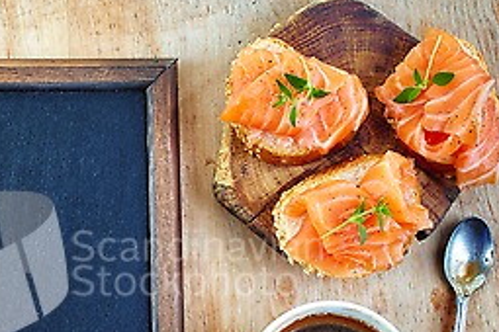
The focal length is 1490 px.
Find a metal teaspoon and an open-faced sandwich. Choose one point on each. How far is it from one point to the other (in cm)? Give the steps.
Metal teaspoon: pixel (462, 284), depth: about 80.2 cm
Open-faced sandwich: pixel (353, 217), depth: about 73.6 cm
Offset across the image: about 7.9 cm
Depth offset = 80.2 - 73.6 = 6.6 cm
Total distance = sqrt(offset across the image^2 + depth offset^2) = sqrt(7.9^2 + 6.6^2) = 10.3 cm
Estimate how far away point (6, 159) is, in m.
0.798
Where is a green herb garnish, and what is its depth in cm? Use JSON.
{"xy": [362, 217], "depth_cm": 73.6}
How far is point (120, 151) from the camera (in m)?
0.797
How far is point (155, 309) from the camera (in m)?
0.790
